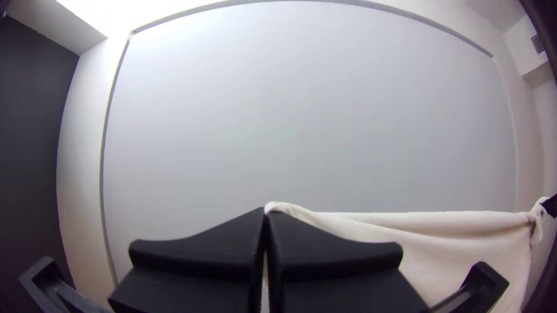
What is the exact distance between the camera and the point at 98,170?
0.638 metres

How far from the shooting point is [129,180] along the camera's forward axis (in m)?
0.584

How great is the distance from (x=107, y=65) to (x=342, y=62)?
1.028m

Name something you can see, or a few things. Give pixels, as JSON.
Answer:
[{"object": "white t-shirt", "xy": [458, 249]}]

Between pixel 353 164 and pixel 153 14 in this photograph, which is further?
pixel 153 14

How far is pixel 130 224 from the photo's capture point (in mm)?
568

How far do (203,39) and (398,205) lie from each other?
80.4 cm

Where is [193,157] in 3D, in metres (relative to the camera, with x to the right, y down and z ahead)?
(-0.203, -0.008, 0.549)

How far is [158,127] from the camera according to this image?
58.2 cm

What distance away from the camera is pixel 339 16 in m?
0.533

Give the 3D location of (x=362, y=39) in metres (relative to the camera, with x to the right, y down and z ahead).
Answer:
(0.323, -0.398, 0.514)

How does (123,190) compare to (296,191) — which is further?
(123,190)

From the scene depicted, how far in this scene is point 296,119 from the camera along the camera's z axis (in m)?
0.516

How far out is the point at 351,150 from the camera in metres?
0.481

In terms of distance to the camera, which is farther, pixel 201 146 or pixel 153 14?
pixel 153 14

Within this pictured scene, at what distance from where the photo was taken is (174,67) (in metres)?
0.602

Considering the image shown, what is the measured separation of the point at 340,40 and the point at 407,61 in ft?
0.810

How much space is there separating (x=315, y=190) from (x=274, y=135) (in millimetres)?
176
